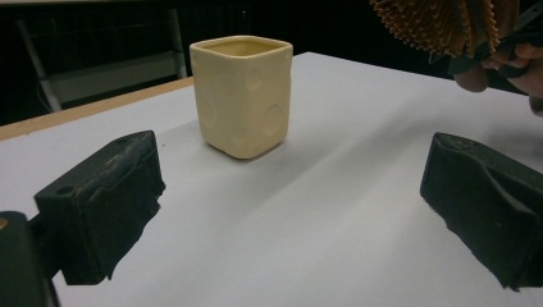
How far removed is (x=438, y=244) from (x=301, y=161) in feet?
0.470

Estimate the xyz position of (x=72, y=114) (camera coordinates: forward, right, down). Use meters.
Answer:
(0.424, -0.306, -0.061)

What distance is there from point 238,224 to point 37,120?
0.380m

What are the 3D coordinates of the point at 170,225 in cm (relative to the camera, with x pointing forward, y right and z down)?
(21.8, -7.9, 5.7)

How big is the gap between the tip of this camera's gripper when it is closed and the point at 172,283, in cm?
12.8

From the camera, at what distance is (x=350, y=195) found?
0.255m

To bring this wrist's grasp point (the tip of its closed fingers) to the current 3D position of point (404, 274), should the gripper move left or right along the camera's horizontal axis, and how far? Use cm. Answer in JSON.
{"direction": "right", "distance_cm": 8.0}

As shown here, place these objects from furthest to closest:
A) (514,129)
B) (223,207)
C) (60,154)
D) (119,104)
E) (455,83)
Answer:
(455,83), (119,104), (514,129), (60,154), (223,207)

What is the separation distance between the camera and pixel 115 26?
5.350 feet

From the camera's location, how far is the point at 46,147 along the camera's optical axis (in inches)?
12.31

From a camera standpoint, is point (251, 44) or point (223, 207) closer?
point (223, 207)

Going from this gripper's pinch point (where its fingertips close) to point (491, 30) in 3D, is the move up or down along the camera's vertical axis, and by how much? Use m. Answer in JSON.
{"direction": "up", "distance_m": 0.078}

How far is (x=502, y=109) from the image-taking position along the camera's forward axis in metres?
0.431

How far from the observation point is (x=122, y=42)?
1709mm

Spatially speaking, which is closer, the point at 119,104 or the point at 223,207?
the point at 223,207

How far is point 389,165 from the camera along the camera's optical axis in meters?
0.297

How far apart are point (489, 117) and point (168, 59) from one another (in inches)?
68.30

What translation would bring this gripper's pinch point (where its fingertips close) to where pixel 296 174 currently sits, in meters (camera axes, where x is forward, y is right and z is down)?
(0.167, 0.015, 0.019)

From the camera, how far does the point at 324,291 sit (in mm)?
177

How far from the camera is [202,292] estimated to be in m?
0.173

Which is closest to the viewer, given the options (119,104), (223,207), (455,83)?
(223,207)

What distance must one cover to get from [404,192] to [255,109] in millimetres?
161

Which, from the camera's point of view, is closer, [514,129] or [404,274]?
[404,274]

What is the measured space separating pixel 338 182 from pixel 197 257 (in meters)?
0.147

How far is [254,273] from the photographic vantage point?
186 mm

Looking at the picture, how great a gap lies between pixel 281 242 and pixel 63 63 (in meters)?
1.799

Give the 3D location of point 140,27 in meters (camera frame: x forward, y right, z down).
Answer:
(1.727, -0.822, -0.791)
